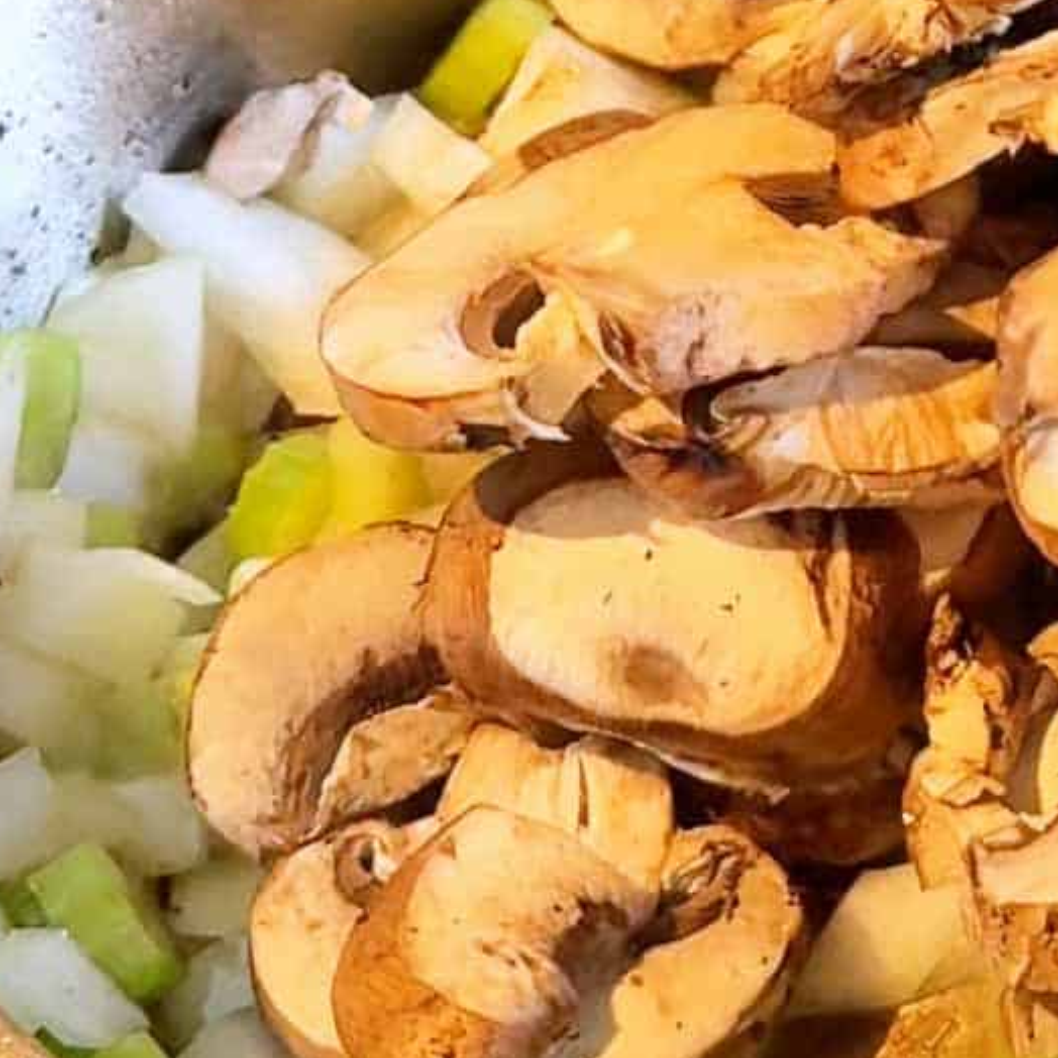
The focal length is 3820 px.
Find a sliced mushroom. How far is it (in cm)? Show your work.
Pixel: (620, 277)
Edge pixels: (326, 350), (935, 243)
Apparent span = √((935 - 326)² + (350 - 243)²) = 618 px
Actual span ≈ 5.4 cm
Depth = focal length · actual span / apparent span = 3820 · 5.4 / 618 = 33.4 cm
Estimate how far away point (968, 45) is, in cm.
32.4
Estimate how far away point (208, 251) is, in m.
0.39
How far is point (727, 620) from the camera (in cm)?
33.2
